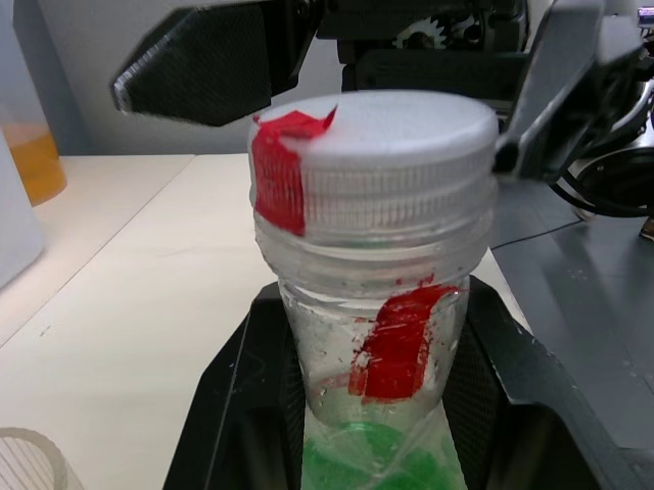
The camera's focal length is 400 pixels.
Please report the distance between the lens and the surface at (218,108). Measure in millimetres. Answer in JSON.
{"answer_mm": 92}
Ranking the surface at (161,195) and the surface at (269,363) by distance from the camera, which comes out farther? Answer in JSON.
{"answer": "surface at (161,195)"}
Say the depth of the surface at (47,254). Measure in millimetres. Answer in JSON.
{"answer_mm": 409}
